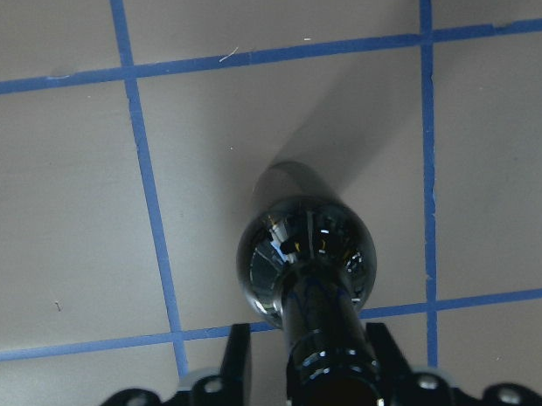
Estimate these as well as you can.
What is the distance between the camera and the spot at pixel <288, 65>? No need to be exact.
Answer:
13 inches
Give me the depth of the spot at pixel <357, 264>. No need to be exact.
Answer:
8 inches
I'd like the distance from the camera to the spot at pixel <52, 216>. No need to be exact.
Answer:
14 inches
